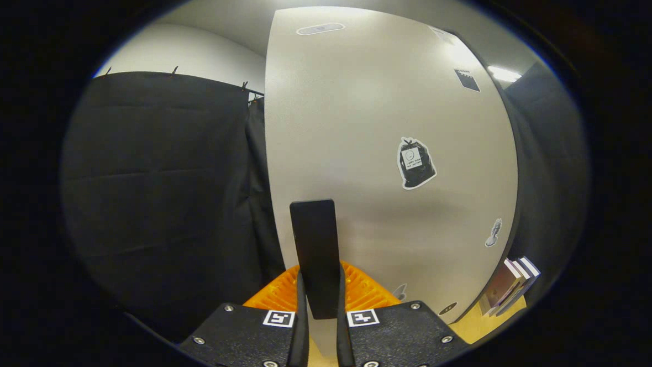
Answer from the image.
Query: Tell me the distance between the spot at [406, 245] and the spot at [359, 124]. In millimetres, please. Reply in plain English.
Result: Roughly 148 millimetres.
Query: How long would a straight line from the spot at [422, 122] to the spot at [353, 61] be, in millimetres? Reply in plain English.
Result: Roughly 108 millimetres.
Query: Out of the spot at [406, 245] and the spot at [438, 109], which is closer in? Reply in plain English.
Result: The spot at [438, 109] is closer.
Query: Estimate how far from the lens the spot at [359, 124] is. In millimetres, please. Reply in plain English.
Result: Looks like 157 millimetres.
Query: how much deeper in the frame is the spot at [393, 252] than the spot at [422, 122]
In millimetres, please. Reply in plain English.
Result: Roughly 23 millimetres farther from the camera.
Query: Length of the straight line joining the spot at [421, 126] and the spot at [393, 252], in millimetres? Reply in plain English.
Result: I'd say 149 millimetres.
Query: Tell me the distance from the viewpoint to the spot at [421, 126]. In millimetres, please. Reply in plain English.
Result: The spot at [421, 126] sits about 144 millimetres away.
